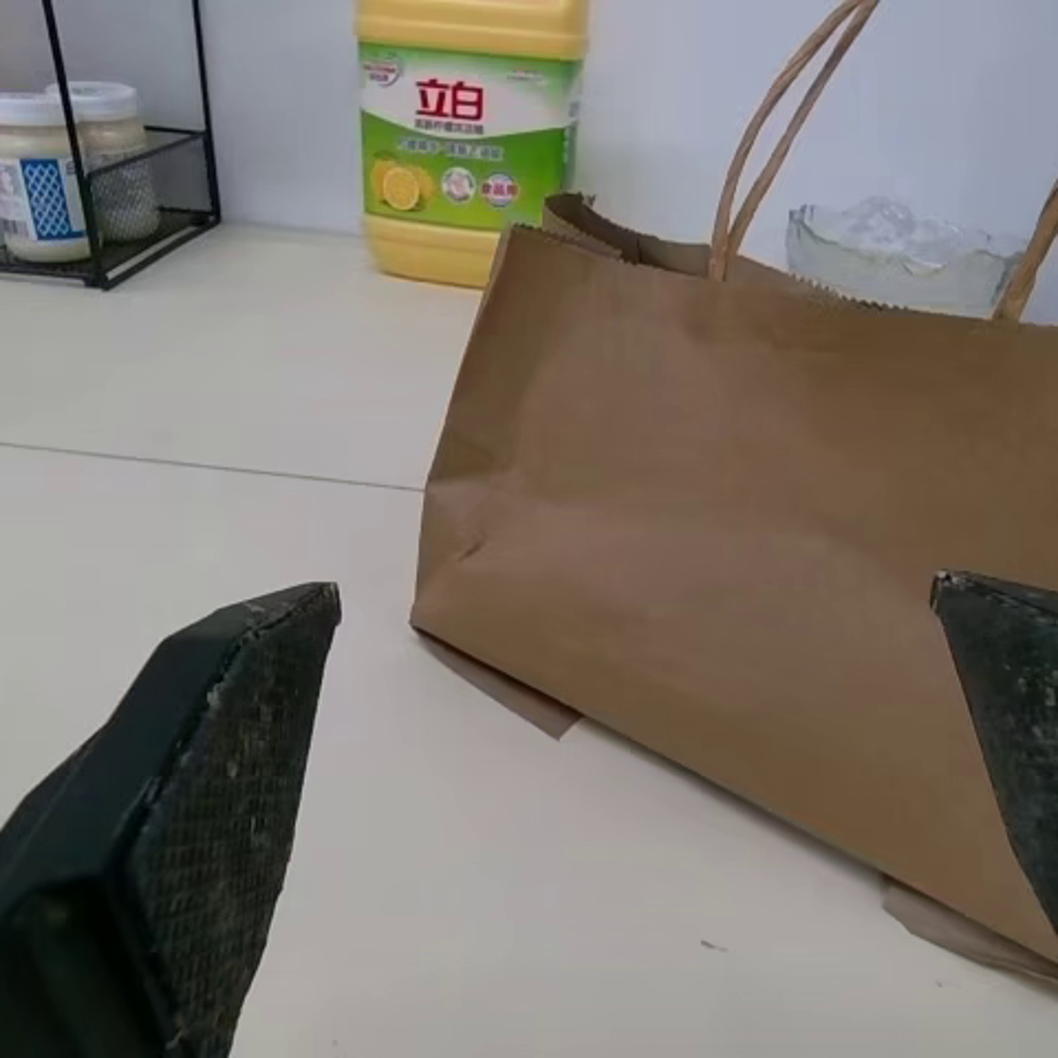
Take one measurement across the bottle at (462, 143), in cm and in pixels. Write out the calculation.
True size ≈ 14.1 cm
Opposite edges: (364, 143), (574, 143)
Apparent size = 574 − 364 = 210 px
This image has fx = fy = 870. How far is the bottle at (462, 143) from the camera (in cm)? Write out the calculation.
Distance from the camera = focal length × true size ÷ apparent size = 870 × 14.1 ÷ 210 = 58.4 cm
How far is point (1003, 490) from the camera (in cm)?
18.4
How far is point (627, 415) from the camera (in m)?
0.229
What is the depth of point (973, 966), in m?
0.197
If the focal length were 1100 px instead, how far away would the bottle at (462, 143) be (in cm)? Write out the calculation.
Distance from the camera = focal length × true size ÷ apparent size = 1100 × 14.1 ÷ 210 = 73.9 cm
